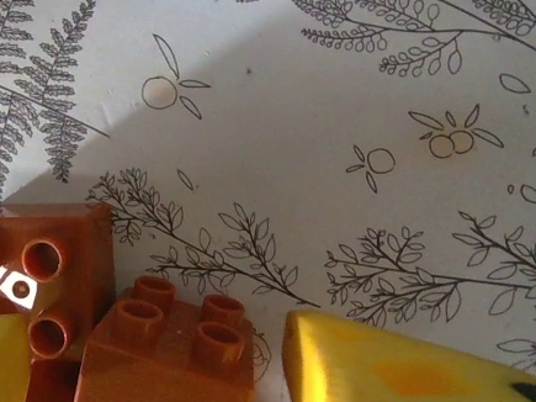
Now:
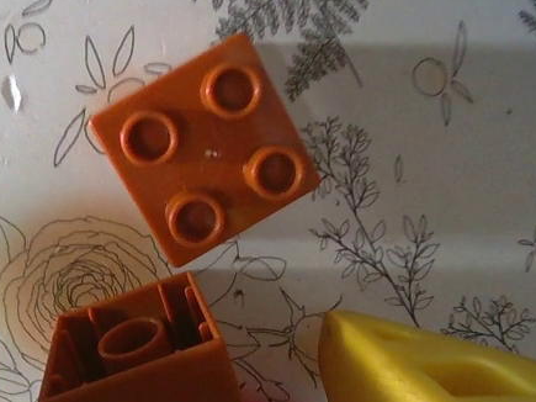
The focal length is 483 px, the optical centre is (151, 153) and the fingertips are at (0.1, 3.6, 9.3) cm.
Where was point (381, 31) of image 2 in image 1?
[97, 87]
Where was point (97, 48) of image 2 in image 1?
out of view
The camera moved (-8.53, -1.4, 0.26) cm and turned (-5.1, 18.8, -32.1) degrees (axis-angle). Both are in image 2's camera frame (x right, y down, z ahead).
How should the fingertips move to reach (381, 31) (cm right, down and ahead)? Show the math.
In image 1: (97, 87)
Lens distortion: small
Without the rotation = (97, 87) rotated by (5.1, -18.8, 32.1) degrees = (-7, -30)
Shift in x = -7 - 381 = -388 px
Pixels from centre = -7 - 151 = -158 px
Depth = (focal length × move right - pixels from centre × move ahead) / shift = (483 × (-8.53) - (-158) × 0.26) / (-388) = (-4119.99 - (-41.08)) / (-388) = -4078.91 / (-388) = 10.5 cm
Right of the camera = (x - centre x) × depth / focal length = (381 - 151) × 10.5 / 483 = 5.0 cm
Down from the camera = (y - centre y) × depth / focal length = (31 - 153) × 10.5 / 483 = -2.7 cm
Offset = (right, down, depth) - fingertips = (5.0, -2.7, 10.5) - (0.1, 3.6, 9.3) = (4.9, -6.3, 1.2) cm
Between the fingers? no
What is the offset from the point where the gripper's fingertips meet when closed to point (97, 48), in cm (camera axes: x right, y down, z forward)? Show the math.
In image 1: out of view, so can't triangulate
Depth by eye ≈ 10.0 cm
Right of the camera = (x - centre x) × depth / focal length = (97 - 151) × 10.0 / 483 = -1.1 cm
Down from the camera = (y - centre y) × depth / focal length = (48 - 153) × 10.0 / 483 = -2.2 cm
Offset = (right, down, depth) - fingertips = (-1.1, -2.2, 10.0) - (0.1, 3.6, 9.3) = (-1.2, -5.8, 0.7) cm
Between the fingers? no
